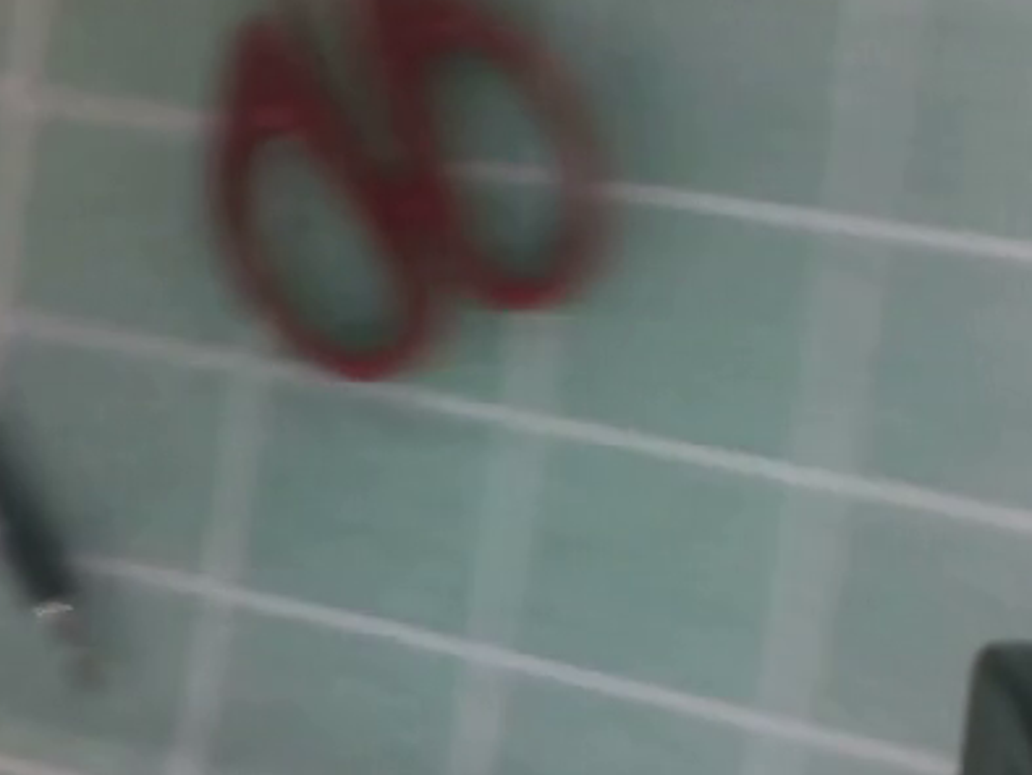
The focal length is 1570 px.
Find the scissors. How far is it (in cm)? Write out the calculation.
Position in the image: (331, 77)
Edges: (223, 98), (577, 98)
Apparent span = 577 - 223 = 354 px
Real span ≈ 6.0 cm
Depth = focal length × real span / apparent span = 1570 × 6.0 / 354 = 26.6 cm
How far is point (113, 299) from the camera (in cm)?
27.5
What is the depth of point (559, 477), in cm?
25.9
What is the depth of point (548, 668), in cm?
26.0
